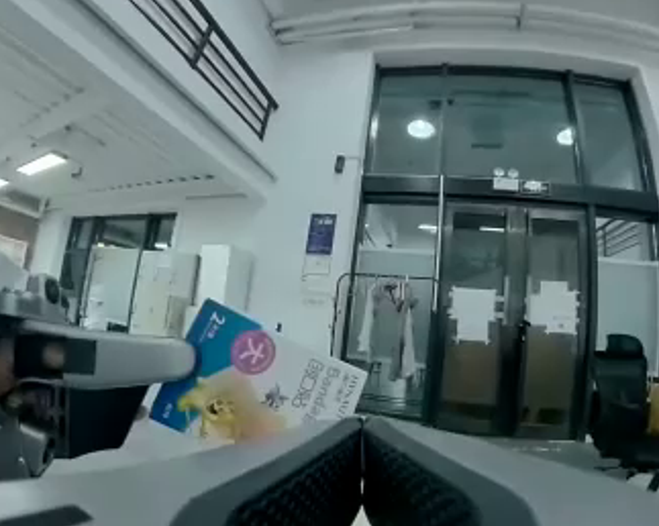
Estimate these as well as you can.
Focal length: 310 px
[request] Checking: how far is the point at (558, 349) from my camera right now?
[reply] 248.2cm
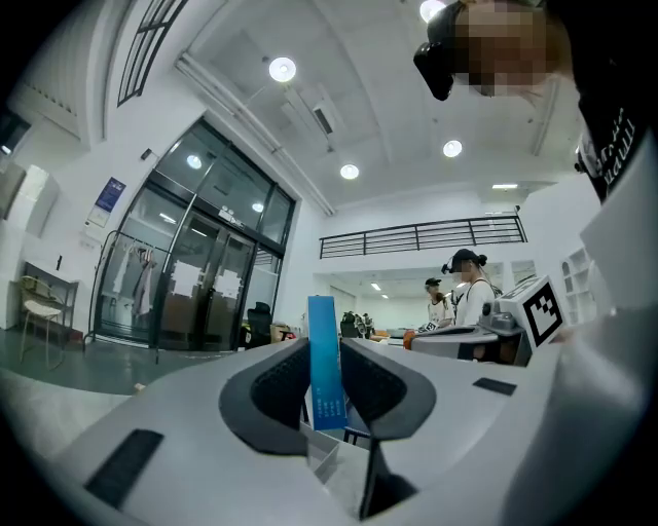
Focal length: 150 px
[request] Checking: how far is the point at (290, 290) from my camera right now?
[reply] 391.2cm
